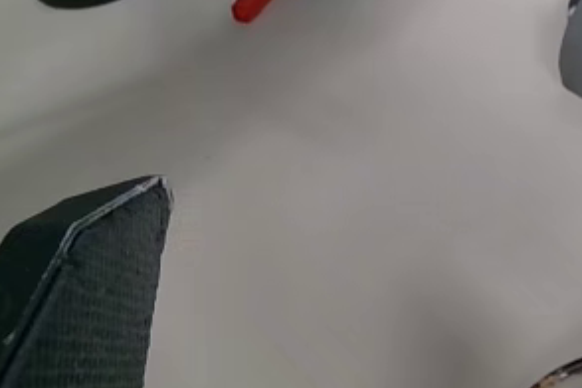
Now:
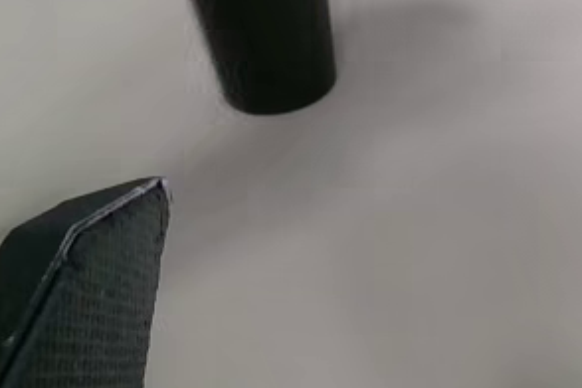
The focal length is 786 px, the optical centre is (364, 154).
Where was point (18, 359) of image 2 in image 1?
on the gripper
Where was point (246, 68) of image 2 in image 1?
out of view
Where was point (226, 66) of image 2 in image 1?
out of view
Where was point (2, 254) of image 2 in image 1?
on the gripper
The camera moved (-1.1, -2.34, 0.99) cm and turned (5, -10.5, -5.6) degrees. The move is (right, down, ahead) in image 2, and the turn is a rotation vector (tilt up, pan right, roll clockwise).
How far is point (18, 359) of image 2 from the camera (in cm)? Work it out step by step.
Same point in image 1: it moves with the camera, so can't triangulate
Depth by eye ≈ 6.1 cm
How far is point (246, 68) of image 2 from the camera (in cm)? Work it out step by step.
Same point in image 1: out of view, so can't triangulate
Depth by eye ≈ 37.9 cm
